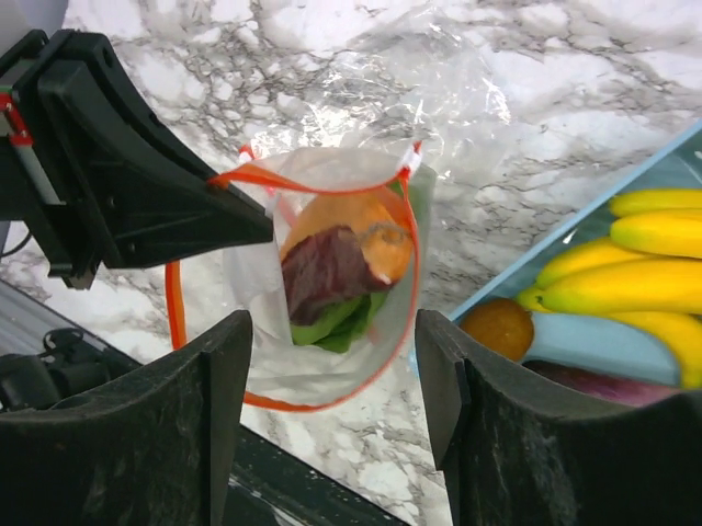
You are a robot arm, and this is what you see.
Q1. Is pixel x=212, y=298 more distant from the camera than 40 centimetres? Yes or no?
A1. yes

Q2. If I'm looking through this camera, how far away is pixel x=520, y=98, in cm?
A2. Depth: 40.5 centimetres.

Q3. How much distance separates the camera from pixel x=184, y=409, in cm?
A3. I'd estimate 8.8 centimetres.

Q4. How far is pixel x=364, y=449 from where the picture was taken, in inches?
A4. 18.1 inches or so.

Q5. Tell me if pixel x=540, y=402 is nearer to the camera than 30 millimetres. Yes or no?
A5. no

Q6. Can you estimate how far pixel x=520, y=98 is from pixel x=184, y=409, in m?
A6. Looks like 0.415 metres.

